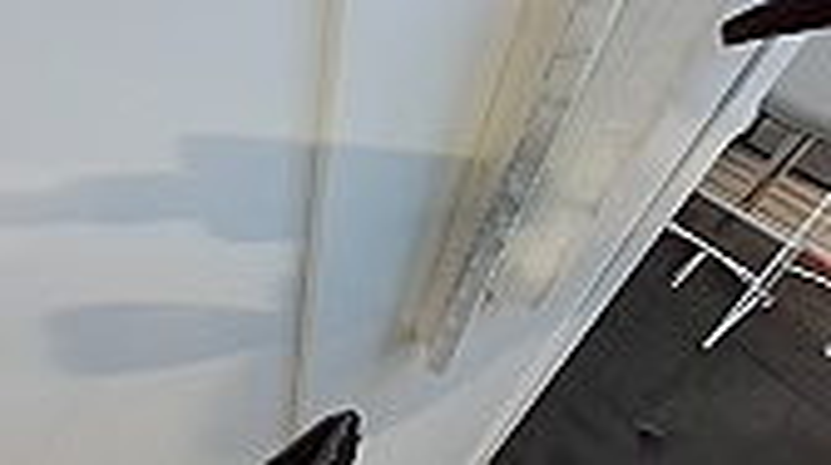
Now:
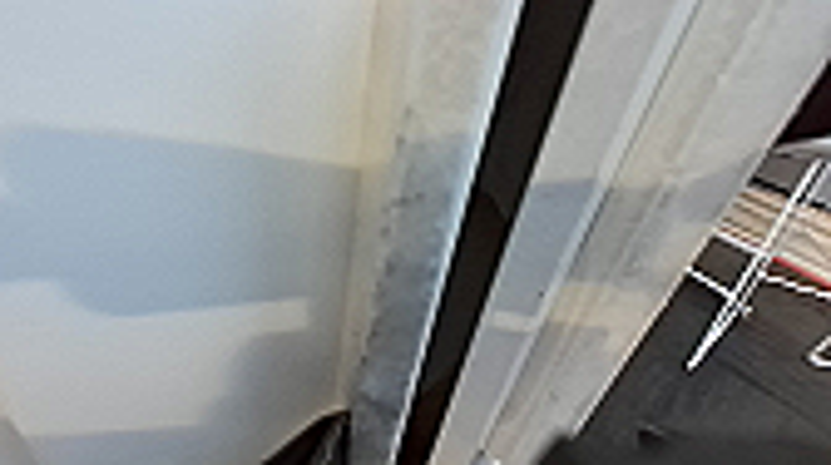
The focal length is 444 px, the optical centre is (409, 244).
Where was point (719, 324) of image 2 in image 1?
[739, 308]
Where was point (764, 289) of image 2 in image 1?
[788, 279]
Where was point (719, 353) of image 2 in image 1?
[735, 337]
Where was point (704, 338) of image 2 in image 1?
[724, 321]
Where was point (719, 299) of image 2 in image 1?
[741, 284]
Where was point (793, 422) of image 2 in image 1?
[801, 408]
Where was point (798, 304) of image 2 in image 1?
[822, 298]
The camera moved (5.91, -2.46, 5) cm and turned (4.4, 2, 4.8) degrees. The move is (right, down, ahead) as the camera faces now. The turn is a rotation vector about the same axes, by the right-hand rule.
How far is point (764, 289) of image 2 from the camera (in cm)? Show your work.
Same point in image 1: (788, 279)
Lens distortion: small
With the camera's turn undone = (788, 279) rotated by (-4.4, -2, -4.8) degrees = (767, 281)
Shift in y = 281 - 289 = -8 px, too small to triangulate
Depth ≈ 195.0 cm
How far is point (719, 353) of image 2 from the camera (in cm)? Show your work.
Same point in image 1: (735, 337)
Lens distortion: small
With the camera's turn undone = (735, 337) rotated by (-4.4, -2, -4.8) degrees = (725, 343)
Shift in y = 343 - 353 = -10 px
Pixels from centre = 343 - 244 = 99 px
Depth = (focal length · move down - pixels from centre · move ahead) / shift = (444 · (-2.46) - 99 · 5) / (-10) = (-1092.24 - 495) / (-10) = -1587.24 / (-10) = 158.7 cm
